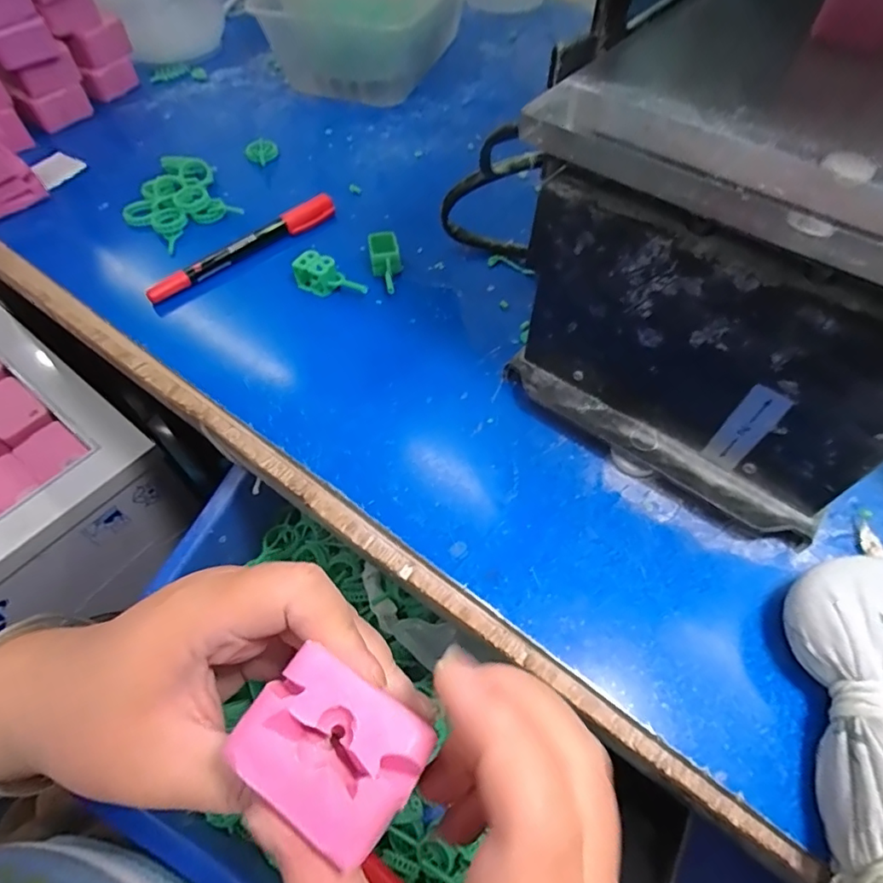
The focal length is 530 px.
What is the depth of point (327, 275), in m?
0.32
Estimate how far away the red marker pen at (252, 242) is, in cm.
34.7
